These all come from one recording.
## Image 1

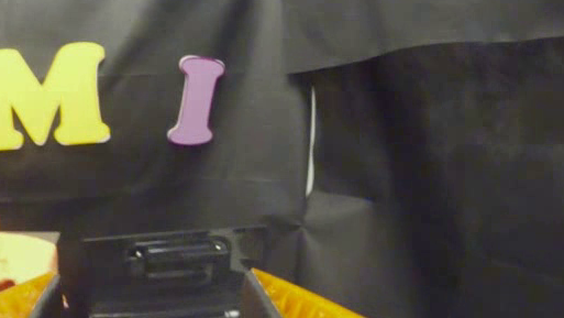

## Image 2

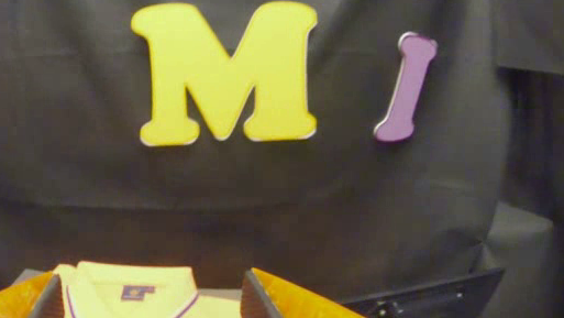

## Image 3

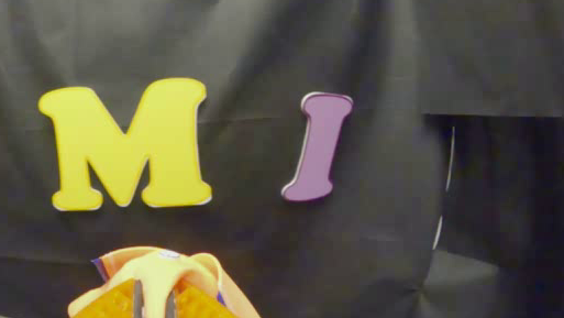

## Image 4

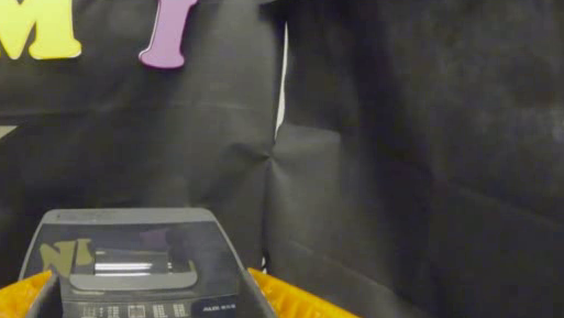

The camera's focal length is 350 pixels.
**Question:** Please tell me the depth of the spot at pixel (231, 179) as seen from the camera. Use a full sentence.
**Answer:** Seen from the camera, the spot at pixel (231, 179) lies at a depth of 110.5 cm.

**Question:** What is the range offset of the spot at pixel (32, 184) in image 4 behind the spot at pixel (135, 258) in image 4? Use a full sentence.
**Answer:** Depth-wise, the spot at pixel (32, 184) in image 4 exceeds the spot at pixel (135, 258) in image 4 by 24.4 cm.

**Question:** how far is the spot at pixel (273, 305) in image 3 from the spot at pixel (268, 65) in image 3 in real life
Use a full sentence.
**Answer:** The actual distance between the spot at pixel (268, 65) in image 3 and the spot at pixel (273, 305) in image 3 is close to 68.7 cm.

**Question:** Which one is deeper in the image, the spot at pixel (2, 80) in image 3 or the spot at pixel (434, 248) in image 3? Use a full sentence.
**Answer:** Looking at the spot at pixel (434, 248) in image 3 and the spot at pixel (2, 80) in image 3, the one further back is the spot at pixel (434, 248) in image 3.

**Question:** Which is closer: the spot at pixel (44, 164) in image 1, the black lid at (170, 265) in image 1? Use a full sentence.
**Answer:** The spot at pixel (44, 164) in image 1 and the black lid at (170, 265) in image 1 differ in depth, and the closer of them is the black lid at (170, 265) in image 1.

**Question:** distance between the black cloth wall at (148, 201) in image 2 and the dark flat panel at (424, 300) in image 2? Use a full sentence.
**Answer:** From the black cloth wall at (148, 201) in image 2 to the dark flat panel at (424, 300) in image 2 it is 90.4 cm.

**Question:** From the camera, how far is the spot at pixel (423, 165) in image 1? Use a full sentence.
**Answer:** The spot at pixel (423, 165) in image 1 sits 75.6 cm from the camera.

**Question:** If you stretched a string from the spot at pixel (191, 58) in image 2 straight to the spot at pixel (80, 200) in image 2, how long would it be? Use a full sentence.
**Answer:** The distance from the spot at pixel (191, 58) in image 2 to the spot at pixel (80, 200) in image 2 is 41.3 cm.

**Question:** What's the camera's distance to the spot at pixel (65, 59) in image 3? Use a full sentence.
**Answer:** The spot at pixel (65, 59) in image 3 appears at a camera distance of 60.0 cm.

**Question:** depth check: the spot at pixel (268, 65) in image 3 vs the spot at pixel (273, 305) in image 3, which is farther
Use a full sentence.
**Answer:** Of the spot at pixel (268, 65) in image 3 and the spot at pixel (273, 305) in image 3, the more distant from the viewpoint is the spot at pixel (273, 305) in image 3.

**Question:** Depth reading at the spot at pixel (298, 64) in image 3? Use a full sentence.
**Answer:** The spot at pixel (298, 64) in image 3 is at a depth of 76.3 cm.

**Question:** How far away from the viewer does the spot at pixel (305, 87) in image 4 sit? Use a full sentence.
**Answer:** From the look of it, the spot at pixel (305, 87) in image 4 is 100.1 cm from the camera.

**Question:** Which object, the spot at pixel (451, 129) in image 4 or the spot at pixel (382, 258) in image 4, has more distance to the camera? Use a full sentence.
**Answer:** Between the spot at pixel (451, 129) in image 4 and the spot at pixel (382, 258) in image 4, the one lying at greater depth is the spot at pixel (382, 258) in image 4.

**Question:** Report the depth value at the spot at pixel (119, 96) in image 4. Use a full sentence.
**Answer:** In camera coordinates, the spot at pixel (119, 96) in image 4 has a depth of 91.7 cm.

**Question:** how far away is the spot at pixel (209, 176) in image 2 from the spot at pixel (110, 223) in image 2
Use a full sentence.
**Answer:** As the crow flies, the spot at pixel (110, 223) in image 2 to the spot at pixel (209, 176) in image 2 is 25.0 cm.

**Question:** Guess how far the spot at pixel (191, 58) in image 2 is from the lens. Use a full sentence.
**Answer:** From where the picture was taken, the spot at pixel (191, 58) in image 2 is about 61.5 cm away.

